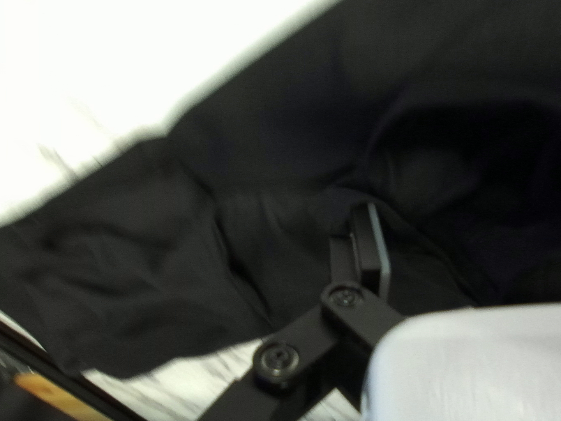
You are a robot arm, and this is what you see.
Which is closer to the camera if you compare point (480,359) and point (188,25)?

point (480,359)

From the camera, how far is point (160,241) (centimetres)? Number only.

26

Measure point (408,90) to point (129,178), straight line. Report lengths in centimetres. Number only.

17

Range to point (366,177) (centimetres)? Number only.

20

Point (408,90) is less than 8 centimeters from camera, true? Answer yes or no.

no

